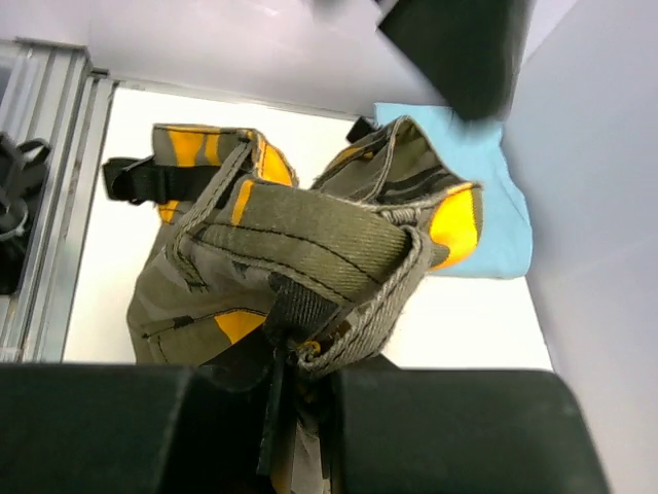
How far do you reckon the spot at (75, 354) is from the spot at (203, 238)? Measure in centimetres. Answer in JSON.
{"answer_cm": 46.5}
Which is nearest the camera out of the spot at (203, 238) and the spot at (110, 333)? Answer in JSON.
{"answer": "spot at (203, 238)"}
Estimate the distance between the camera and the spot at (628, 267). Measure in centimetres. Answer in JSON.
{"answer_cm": 53.7}
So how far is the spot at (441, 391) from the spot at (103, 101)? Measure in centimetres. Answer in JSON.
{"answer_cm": 75.4}
